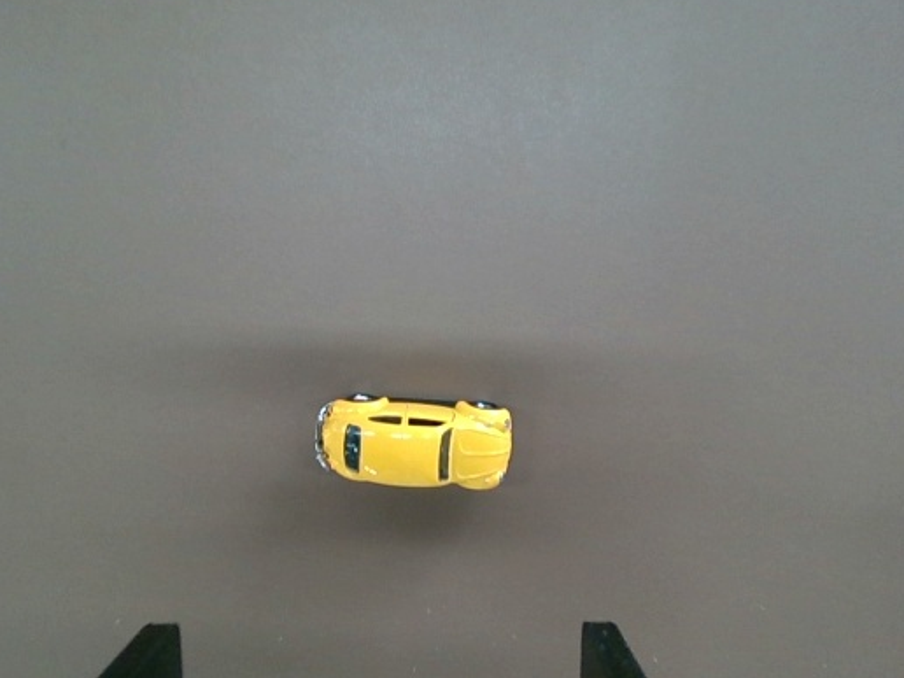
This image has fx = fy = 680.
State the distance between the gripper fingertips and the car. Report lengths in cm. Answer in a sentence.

The straight-line distance between the gripper tips and the car is 19.8 cm.

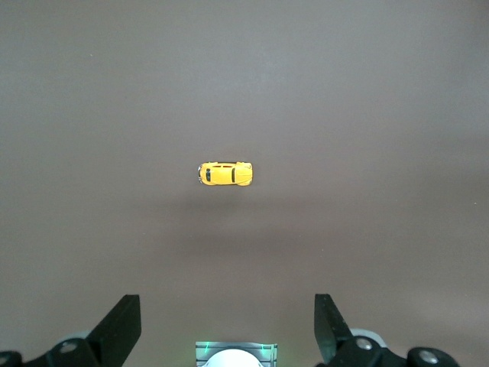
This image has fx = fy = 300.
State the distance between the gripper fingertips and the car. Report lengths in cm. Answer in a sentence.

The straight-line distance between the gripper tips and the car is 42.9 cm.

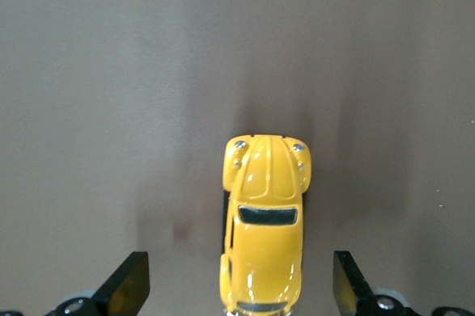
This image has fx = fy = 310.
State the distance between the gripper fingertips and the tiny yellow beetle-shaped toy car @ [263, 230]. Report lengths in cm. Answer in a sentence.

The straight-line distance between the gripper tips and the tiny yellow beetle-shaped toy car @ [263, 230] is 2.4 cm.

